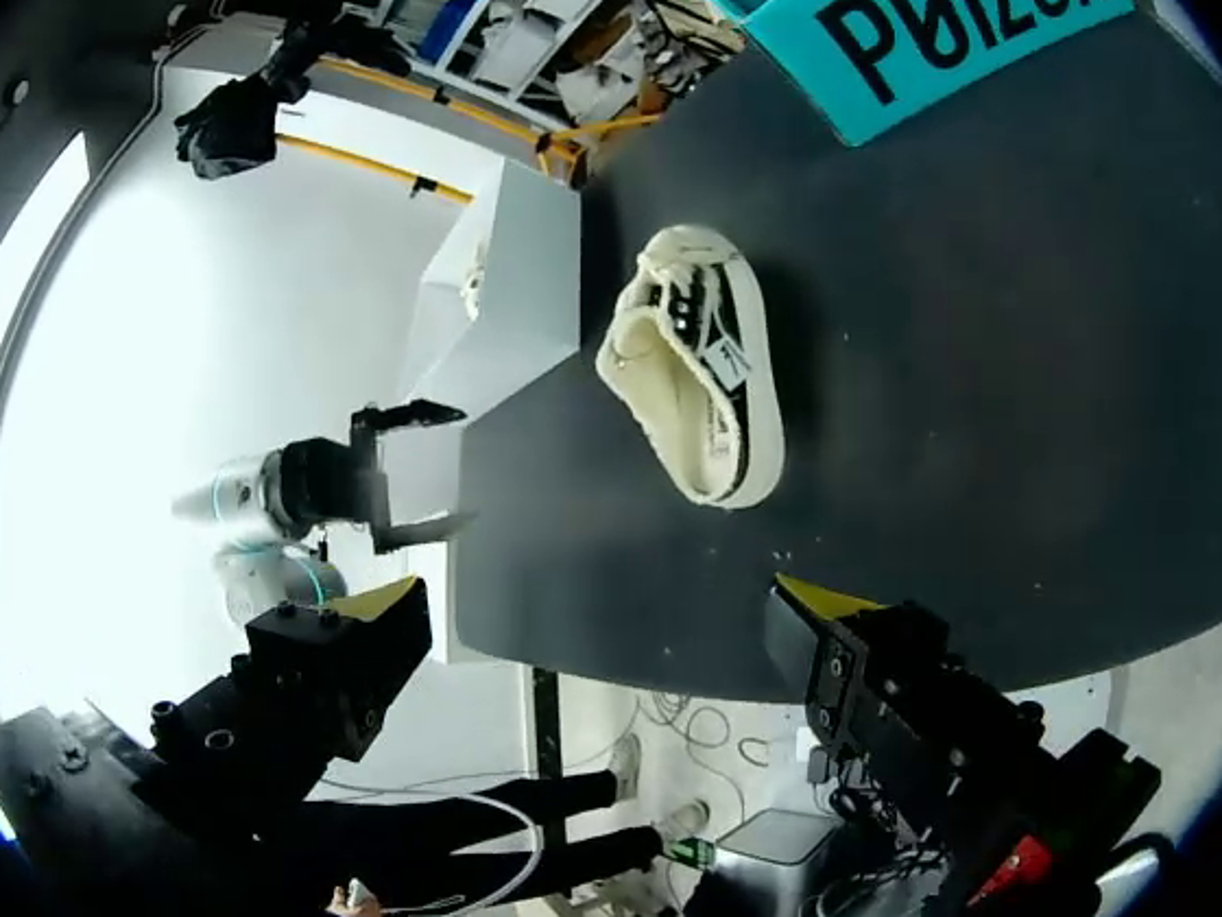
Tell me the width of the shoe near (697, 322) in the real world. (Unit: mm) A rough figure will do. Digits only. 126
